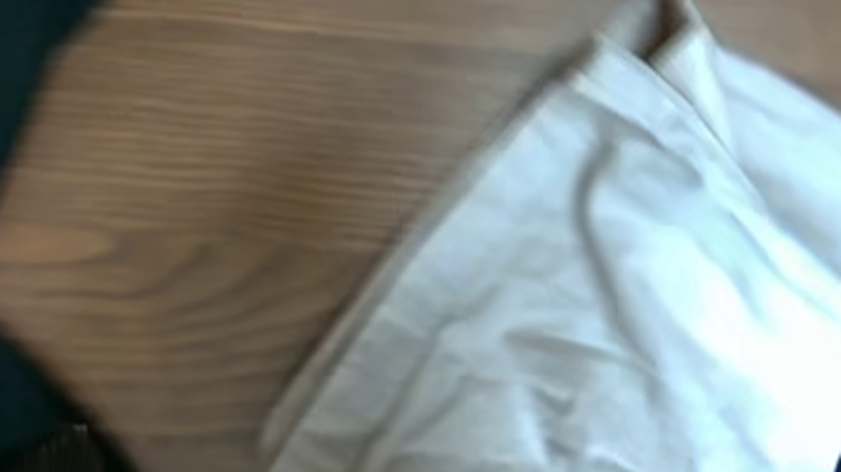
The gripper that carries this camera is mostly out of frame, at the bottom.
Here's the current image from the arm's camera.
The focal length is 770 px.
- Would you say the pale beige garment seen at (694,294) is left or right of the gripper?
- Right.
- How far must you still advance to be level with the pale beige garment seen at (694,294), in millimeters?
- 200 mm.
